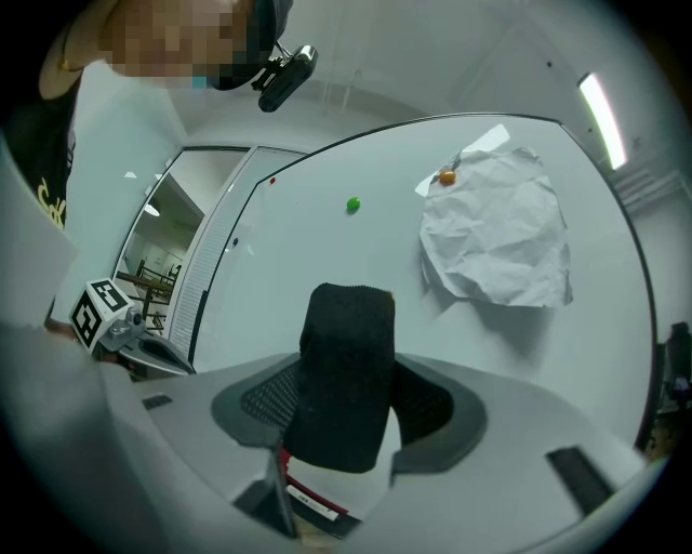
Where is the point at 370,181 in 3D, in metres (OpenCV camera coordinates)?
(0.054, -0.197, 0.317)

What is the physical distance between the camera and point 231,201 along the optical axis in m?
0.962

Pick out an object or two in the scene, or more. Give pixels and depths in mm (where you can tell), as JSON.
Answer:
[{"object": "crumpled paper sheet", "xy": [496, 234]}, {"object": "green magnet", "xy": [354, 203], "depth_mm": 300}, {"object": "orange magnet", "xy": [446, 179], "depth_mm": 229}]

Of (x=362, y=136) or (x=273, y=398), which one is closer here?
(x=273, y=398)

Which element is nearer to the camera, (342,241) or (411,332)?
(411,332)

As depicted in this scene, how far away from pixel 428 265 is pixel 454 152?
0.867 ft

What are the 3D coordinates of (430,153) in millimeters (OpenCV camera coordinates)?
(179, -252, 271)

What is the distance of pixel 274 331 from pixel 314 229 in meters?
0.223

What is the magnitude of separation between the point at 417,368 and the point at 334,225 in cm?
28.6

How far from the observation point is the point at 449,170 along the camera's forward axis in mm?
231

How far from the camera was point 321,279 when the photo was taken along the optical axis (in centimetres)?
28.0

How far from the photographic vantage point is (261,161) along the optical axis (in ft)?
3.539

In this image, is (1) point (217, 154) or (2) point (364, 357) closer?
(2) point (364, 357)

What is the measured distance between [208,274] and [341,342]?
1105 millimetres

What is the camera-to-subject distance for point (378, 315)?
0.096 m

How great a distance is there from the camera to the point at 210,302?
0.505 metres

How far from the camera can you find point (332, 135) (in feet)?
4.028

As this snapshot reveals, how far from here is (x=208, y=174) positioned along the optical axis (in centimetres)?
132.0
